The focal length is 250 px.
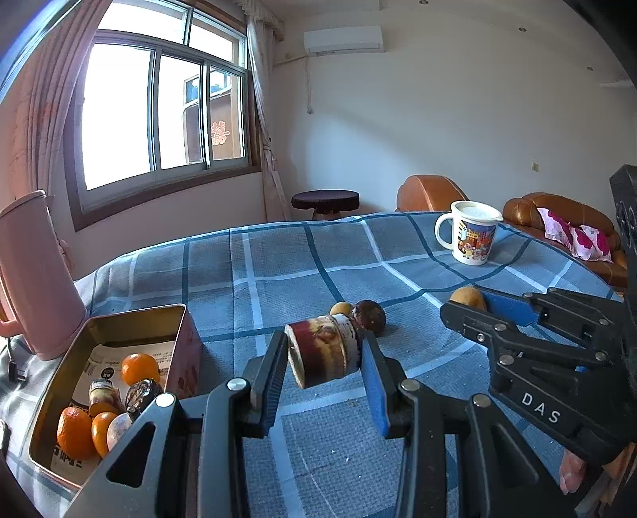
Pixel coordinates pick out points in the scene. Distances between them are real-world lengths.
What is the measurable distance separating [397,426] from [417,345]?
0.18 m

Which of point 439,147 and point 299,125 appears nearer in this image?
point 439,147

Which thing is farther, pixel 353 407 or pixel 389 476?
pixel 353 407

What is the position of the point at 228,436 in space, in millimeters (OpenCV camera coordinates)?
(-26, 45, 53)

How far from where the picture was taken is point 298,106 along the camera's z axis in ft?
7.05

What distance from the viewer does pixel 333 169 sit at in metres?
2.42

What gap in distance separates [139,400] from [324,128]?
265.8cm

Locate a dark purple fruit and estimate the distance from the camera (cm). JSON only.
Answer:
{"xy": [370, 316], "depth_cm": 24.2}

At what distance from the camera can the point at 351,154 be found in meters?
2.31

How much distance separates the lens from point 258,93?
5.899 ft

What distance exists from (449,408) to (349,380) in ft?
0.45

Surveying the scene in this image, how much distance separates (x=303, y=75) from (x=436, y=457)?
113.98 inches

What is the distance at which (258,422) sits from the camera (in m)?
0.07

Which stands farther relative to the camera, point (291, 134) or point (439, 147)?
point (291, 134)

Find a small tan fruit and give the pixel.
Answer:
(340, 308)

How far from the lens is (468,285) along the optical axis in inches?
12.71

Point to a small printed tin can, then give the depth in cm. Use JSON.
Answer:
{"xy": [325, 350], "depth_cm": 10.6}

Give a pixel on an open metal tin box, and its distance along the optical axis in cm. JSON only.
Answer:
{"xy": [131, 324], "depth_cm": 21.5}

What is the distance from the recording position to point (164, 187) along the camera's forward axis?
115.0 centimetres

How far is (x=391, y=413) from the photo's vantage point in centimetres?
6.9

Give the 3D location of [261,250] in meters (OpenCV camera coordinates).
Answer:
(-0.094, -0.038, 0.381)
